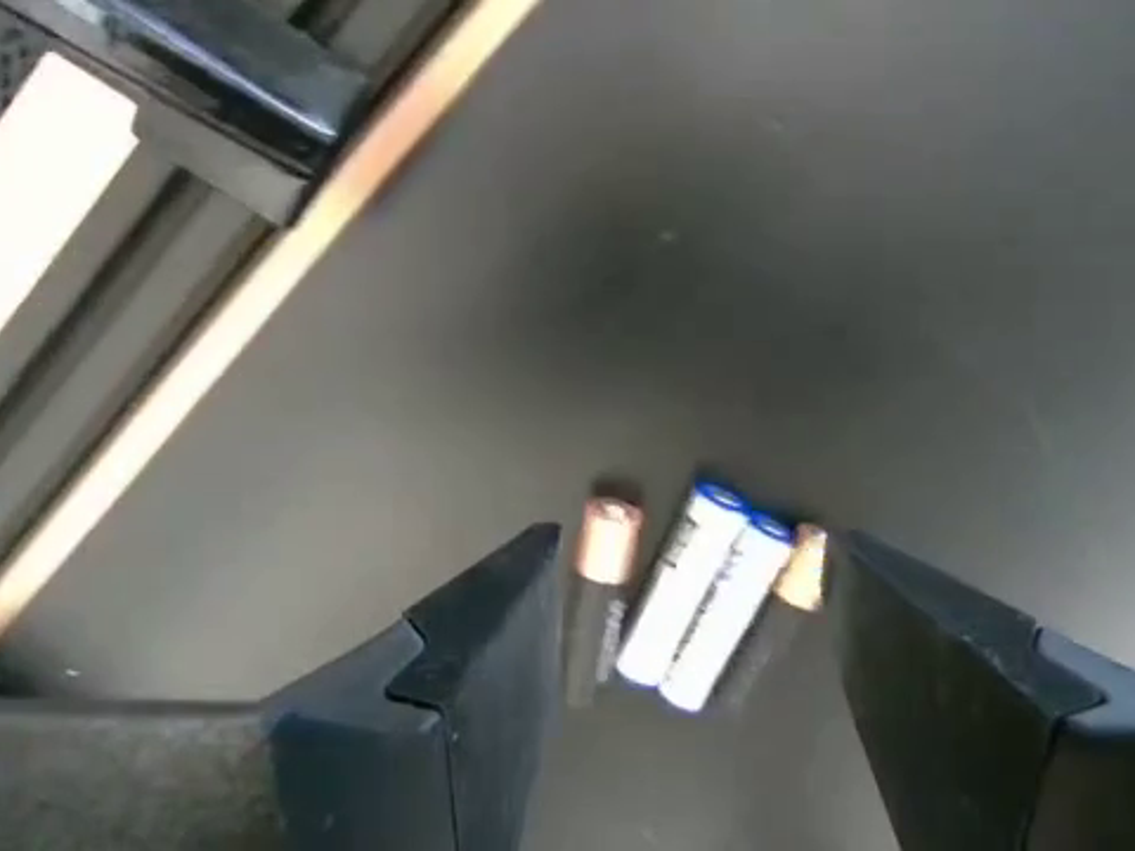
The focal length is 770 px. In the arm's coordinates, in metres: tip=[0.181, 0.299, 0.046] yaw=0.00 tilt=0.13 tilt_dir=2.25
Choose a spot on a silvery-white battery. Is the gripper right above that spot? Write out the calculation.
Silvery-white battery: pixel (710, 521)
Spot straight below the gripper: (696, 490)
Error right in the image: about 0.003 m
Error up in the image: about -0.006 m
Image right, in the arm's axes = (cos(yaw), sin(yaw)) = (cos(0.00), sin(0.00)) = (1.000, 0.000)
Image up, in the arm's axes = (-sin(yaw), cos(yaw)) = (0.000, 1.000)
Move = error right * image right + error up * image up = 0.003 * (1.000, 0.000) + (-0.006) * (0.000, 1.000) = (0.003, -0.006) m
Target = tip + move = (0.181, 0.299) + (0.003, -0.006) = (0.184, 0.293) m
Distance to move = sqrt(0.003^2 + (-0.006)^2) = 0.007 m
Lined up (within 0.02 m)? 0.007 < 0.02, so yes
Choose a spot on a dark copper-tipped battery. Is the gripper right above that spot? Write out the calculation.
Dark copper-tipped battery: pixel (611, 518)
Spot straight below the gripper: (696, 490)
Error right in the image: about -0.016 m
Error up in the image: about -0.005 m
Image right, in the arm's axes = (cos(yaw), sin(yaw)) = (cos(0.00), sin(0.00)) = (1.000, 0.000)
Image up, in the arm's axes = (-sin(yaw), cos(yaw)) = (0.000, 1.000)
Move = error right * image right + error up * image up = -0.016 * (1.000, 0.000) + (-0.005) * (0.000, 1.000) = (-0.016, -0.005) m
Target = tip + move = (0.181, 0.299) + (-0.016, -0.005) = (0.165, 0.294) m
Distance to move = sqrt((-0.016)^2 + (-0.005)^2) = 0.017 m
Lined up (within 0.02 m)? 0.017 < 0.02, so yes
